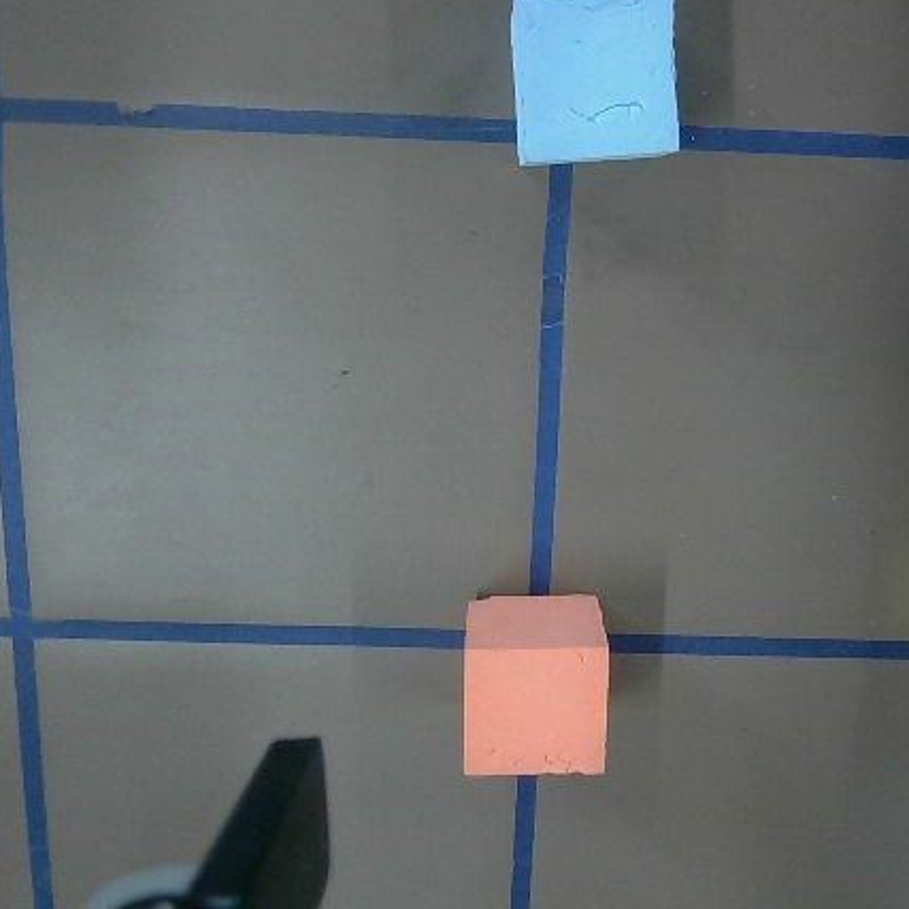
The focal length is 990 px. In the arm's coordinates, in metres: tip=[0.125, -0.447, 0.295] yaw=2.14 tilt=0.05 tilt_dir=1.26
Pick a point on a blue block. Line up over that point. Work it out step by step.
Blue block: pixel (592, 47)
Going straight down, the gripper lands at: (553, 425)
Error right in the picture ≈ 0.016 m
Error up in the picture ≈ 0.155 m
Picture right, in the arm's axes = (cos(yaw), sin(yaw)) = (cos(2.14), sin(2.14)) = (-0.539, 0.842)
Picture up, in the arm's axes = (-sin(yaw), cos(yaw)) = (-0.842, -0.539)
Move = error right × picture right + error up × picture up = 0.016 × (-0.539, 0.842) + 0.155 × (-0.842, -0.539) = (-0.139, -0.070) m
New position = tip + move = (0.125, -0.447) + (-0.139, -0.070) = (-0.014, -0.517) m
Length of the move = √((-0.139)² + (-0.070)²) = 0.156 m
Lined up already (within 0.02 m)? 0.156 ≥ 0.02, so no
